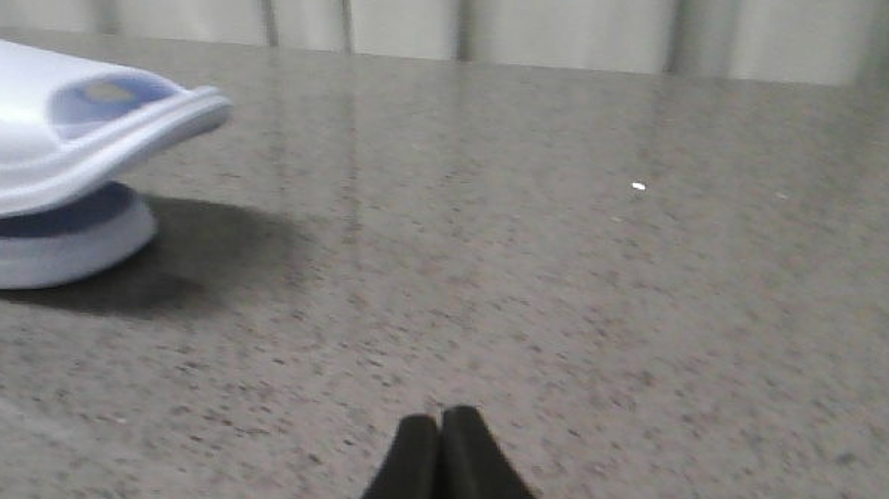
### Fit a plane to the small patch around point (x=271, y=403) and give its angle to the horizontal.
0°

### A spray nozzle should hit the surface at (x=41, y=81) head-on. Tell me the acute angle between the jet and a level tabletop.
82°

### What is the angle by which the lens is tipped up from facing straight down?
60°

